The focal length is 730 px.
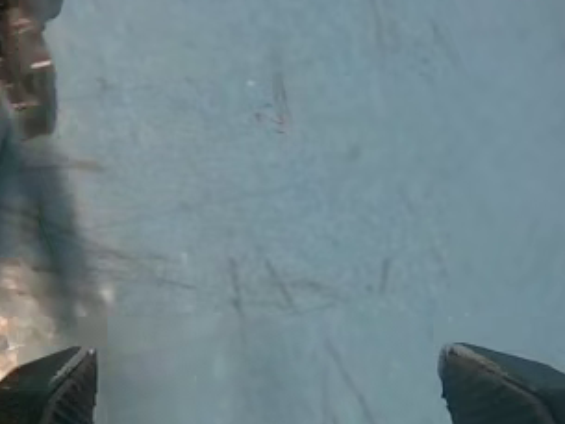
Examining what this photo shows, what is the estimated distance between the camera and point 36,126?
13.2 cm

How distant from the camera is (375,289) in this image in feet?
0.72

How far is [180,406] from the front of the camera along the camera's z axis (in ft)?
0.61

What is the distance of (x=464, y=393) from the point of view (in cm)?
10.1

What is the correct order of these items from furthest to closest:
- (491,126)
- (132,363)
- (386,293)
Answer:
(491,126), (386,293), (132,363)

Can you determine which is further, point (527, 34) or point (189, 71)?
point (527, 34)

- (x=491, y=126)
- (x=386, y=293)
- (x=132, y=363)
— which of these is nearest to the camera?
(x=132, y=363)

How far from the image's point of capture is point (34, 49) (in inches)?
4.64

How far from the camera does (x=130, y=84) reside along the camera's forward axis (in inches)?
8.49

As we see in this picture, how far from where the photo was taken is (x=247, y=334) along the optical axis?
20.0cm

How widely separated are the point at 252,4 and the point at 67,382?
0.18m

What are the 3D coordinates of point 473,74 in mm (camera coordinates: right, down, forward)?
(64, -46, 267)

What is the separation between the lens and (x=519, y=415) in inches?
3.27

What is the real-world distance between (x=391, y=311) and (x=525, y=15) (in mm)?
134

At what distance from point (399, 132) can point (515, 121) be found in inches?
1.84

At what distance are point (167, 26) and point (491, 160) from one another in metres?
0.12

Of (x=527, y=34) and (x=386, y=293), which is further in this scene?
(x=527, y=34)

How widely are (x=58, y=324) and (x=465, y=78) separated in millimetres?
164

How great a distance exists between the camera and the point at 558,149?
268 mm

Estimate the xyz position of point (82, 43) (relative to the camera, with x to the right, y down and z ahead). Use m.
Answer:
(-0.059, -0.049, 0.215)

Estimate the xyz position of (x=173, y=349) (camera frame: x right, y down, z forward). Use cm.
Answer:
(-2.9, 3.7, 19.1)

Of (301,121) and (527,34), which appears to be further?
(527,34)

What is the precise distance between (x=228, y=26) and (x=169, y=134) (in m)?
0.04
